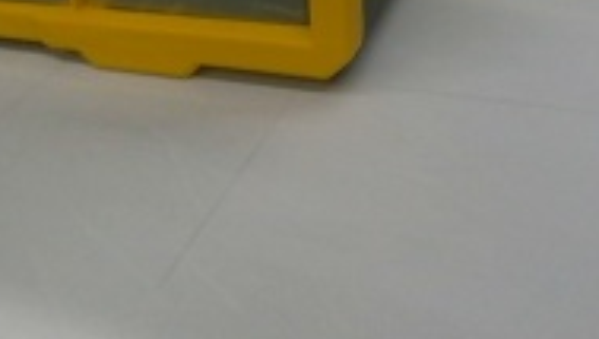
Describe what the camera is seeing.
A plain, light grey surface with faint lines takes up most of the picture. At the top left, the lower part of a yellow-framed object with dark grey panels is partly in view. The image is somewhat blurry, and nothing else stands out.
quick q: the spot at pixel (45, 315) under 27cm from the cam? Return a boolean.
True
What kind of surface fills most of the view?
It is a smooth, pale grey or white surface with thin seam lines across it.
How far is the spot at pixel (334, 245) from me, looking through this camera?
22.1cm
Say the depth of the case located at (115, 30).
30.7cm
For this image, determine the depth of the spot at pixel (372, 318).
19.6cm
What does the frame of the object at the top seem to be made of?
Probably hard plastic
